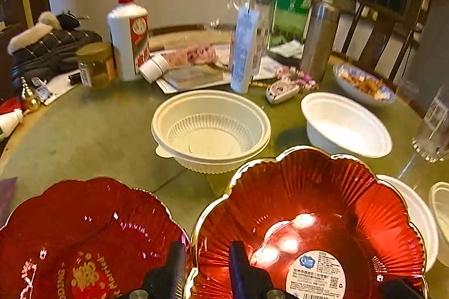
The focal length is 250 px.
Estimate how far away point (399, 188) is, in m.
0.251
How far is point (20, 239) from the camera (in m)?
0.192
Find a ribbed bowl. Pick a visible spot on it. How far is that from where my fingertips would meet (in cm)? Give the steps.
Where the fingertips would meet: pixel (206, 248), depth ≈ 13.1 cm
Ribbed bowl: pixel (211, 132), depth ≈ 35.6 cm
Ahead = object depth - fingertip depth = 35.6 - 13.1 = 22.5 cm
Right of the fingertips ≈ 0.7 cm
Down from the fingertips ≈ -10.8 cm
Straight-line distance = sqrt(ahead^2 + right^2 + down^2) = sqrt(22.5^2 + 0.7^2 + (-10.8)^2) = 25.0 cm
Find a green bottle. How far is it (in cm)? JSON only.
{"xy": [294, 0], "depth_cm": 53.5}
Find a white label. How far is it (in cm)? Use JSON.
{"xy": [316, 279], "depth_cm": 14.0}
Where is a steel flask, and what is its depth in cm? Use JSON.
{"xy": [320, 36], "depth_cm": 43.8}
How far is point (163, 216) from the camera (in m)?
0.210
